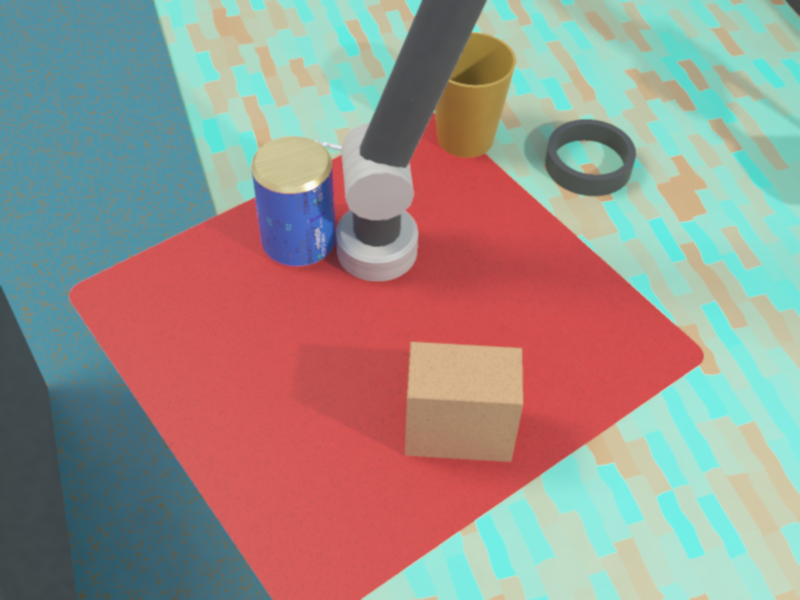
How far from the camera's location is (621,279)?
996 mm

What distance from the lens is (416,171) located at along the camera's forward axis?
1083mm

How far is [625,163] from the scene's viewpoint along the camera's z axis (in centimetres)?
106.1

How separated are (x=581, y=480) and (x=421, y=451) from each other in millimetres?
136

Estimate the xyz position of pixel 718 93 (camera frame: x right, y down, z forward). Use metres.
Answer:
(0.363, -0.235, 1.169)

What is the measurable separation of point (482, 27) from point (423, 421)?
0.598 meters

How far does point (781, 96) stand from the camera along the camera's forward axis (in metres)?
1.167

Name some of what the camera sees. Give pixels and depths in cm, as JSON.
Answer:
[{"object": "cup", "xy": [475, 104], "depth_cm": 102.6}, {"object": "can", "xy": [294, 200], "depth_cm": 92.1}]

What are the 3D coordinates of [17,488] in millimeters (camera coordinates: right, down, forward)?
(-494, 243, 1324)

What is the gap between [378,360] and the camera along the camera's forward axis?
93.2 centimetres

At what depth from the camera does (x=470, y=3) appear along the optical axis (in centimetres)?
76.4

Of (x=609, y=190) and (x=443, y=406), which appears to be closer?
(x=443, y=406)

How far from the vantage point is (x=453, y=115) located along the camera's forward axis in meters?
1.046

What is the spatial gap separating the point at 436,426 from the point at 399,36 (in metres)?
0.574

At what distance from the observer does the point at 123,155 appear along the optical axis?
2167mm

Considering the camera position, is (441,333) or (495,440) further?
(441,333)

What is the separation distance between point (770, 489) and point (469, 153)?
18.00 inches

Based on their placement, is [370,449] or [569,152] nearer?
[370,449]
